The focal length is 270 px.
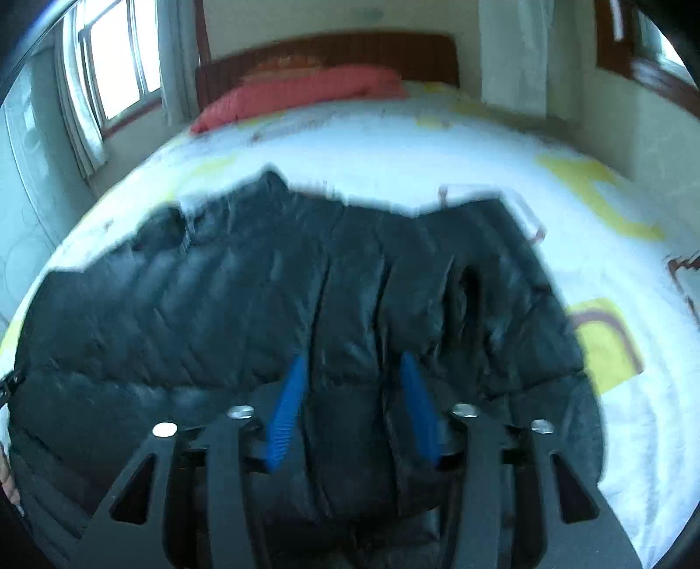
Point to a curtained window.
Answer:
(114, 75)

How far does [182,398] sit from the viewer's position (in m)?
0.12

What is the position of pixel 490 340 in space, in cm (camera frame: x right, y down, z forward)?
(6.8, 2.2, 12.2)

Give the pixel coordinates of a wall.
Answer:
[648, 127]

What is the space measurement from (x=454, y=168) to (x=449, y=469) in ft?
1.22

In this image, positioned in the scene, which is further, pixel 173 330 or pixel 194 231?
pixel 194 231

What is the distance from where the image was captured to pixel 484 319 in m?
0.13

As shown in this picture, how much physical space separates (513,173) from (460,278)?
301mm

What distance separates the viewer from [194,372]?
0.437 ft

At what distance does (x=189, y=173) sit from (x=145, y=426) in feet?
1.78

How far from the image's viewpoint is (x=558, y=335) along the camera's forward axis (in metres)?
0.11

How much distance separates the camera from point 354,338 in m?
0.14

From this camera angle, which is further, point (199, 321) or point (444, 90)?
point (444, 90)

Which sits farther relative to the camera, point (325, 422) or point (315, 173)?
point (315, 173)

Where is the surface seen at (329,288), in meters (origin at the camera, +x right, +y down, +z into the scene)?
(-0.016, -0.005, 0.166)

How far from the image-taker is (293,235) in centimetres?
21.1

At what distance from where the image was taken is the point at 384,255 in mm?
177

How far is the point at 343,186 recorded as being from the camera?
1.007ft

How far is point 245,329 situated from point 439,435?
124 mm
